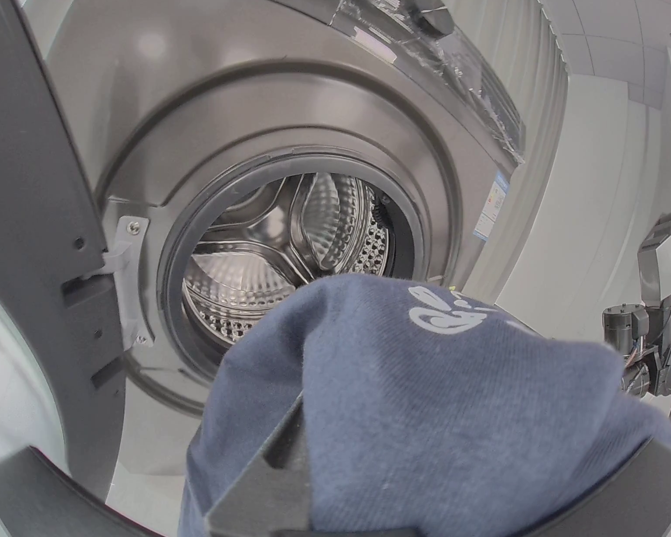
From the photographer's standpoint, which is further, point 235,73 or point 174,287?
point 174,287

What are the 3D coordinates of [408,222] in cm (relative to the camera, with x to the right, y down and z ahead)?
(8.6, -5.4, 25.6)

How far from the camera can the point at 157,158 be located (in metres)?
0.128

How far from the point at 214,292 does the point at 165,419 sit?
0.305 meters

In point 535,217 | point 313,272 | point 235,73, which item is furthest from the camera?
point 535,217

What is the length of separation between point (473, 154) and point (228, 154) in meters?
0.289

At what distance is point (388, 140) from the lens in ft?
0.666

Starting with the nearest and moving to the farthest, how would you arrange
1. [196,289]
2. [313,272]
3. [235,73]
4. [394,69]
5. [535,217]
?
[235,73] → [394,69] → [196,289] → [313,272] → [535,217]

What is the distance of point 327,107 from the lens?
16.5 cm

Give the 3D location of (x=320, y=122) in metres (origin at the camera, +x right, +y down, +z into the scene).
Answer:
(-0.012, -0.123, 0.170)

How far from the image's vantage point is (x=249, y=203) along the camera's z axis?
0.433 metres

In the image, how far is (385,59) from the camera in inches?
5.95

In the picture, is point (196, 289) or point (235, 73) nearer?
point (235, 73)

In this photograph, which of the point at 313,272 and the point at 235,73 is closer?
the point at 235,73

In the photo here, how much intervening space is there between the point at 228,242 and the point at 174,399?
1.065ft

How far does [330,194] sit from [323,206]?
0.031 m

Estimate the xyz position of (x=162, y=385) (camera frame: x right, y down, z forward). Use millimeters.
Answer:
(-203, 138, 208)

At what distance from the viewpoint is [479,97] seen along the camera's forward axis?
7.97 inches

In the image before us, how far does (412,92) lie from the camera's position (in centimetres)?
17.7

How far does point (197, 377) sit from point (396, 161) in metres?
0.328

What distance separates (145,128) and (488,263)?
2060 millimetres

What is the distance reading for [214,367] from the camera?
0.775 feet

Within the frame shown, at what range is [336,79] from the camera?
6.01 inches
